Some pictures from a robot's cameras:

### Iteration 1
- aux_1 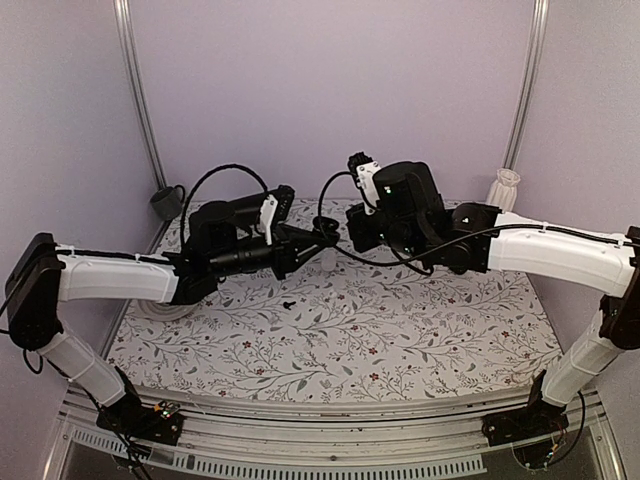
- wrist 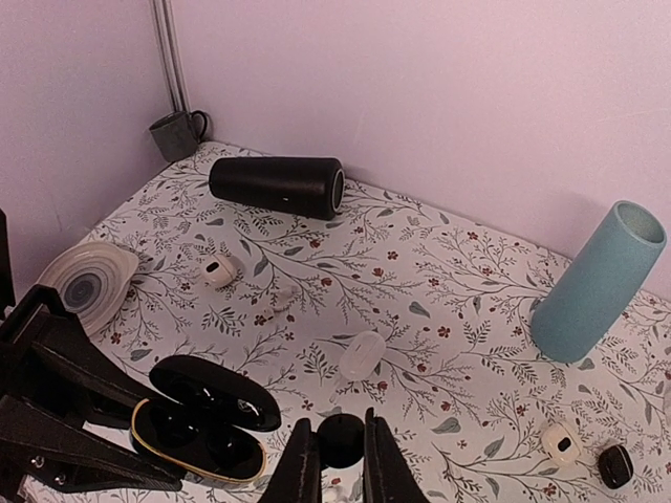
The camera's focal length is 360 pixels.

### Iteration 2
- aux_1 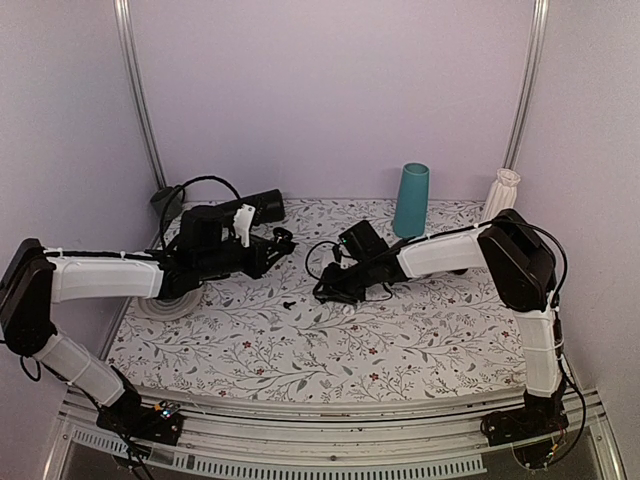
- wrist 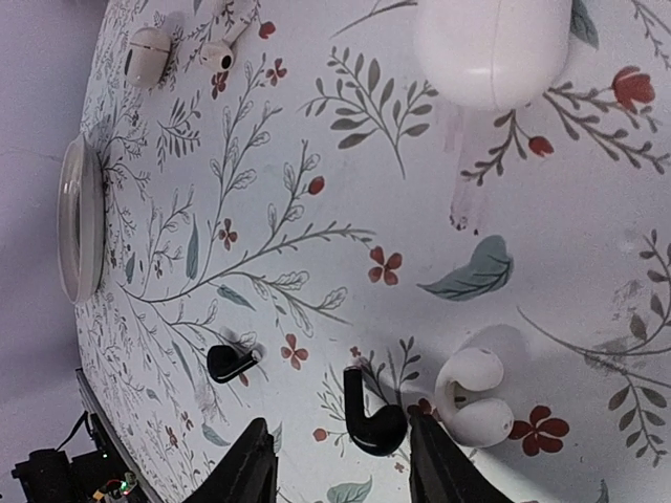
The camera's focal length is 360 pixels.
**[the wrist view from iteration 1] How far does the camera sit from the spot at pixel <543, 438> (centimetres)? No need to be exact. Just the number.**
32

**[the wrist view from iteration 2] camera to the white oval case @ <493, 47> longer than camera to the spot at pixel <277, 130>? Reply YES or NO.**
NO

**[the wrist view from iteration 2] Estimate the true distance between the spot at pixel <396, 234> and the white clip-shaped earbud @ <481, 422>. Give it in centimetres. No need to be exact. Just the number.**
6

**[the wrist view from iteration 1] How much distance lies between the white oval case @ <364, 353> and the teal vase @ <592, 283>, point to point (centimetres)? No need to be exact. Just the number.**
27

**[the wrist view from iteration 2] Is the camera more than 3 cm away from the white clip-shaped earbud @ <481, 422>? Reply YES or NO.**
YES

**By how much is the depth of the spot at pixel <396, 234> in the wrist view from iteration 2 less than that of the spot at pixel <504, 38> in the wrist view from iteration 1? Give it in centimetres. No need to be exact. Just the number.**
26

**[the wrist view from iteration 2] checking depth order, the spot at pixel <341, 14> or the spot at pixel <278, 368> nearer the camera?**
spot at pixel <341, 14>

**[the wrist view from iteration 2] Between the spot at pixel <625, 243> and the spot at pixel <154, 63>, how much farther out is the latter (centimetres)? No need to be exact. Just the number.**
13

